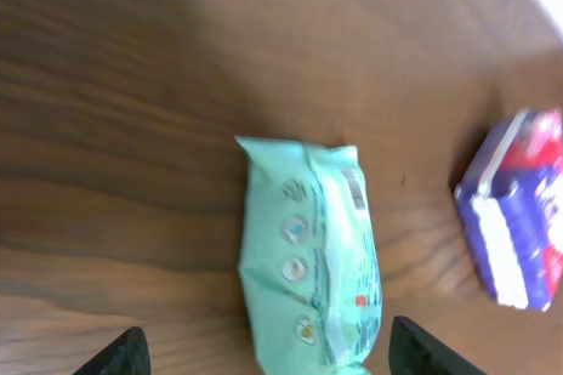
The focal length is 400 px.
**Were the photo printed and hung upside down on a wall, which of the mint-green packet at pixel (307, 262) or the barcode would be seen nearer the ceiling?**
the mint-green packet

**In OpenGL-style texture coordinates with v = 0 at the bottom of the image, which has the greater v, the barcode or the mint-green packet at pixel (307, 262)?**
the barcode

